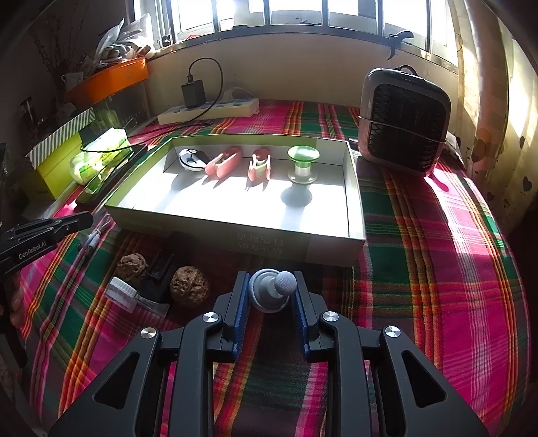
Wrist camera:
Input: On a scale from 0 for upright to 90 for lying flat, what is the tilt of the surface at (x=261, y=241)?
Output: ~1°
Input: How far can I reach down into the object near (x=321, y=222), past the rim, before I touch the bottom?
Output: ~3.5 centimeters
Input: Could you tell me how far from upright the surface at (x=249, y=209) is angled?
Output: ~90°
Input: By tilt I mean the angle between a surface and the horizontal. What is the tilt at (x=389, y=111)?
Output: ~85°
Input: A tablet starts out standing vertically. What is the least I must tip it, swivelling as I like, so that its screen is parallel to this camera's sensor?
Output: ~46°
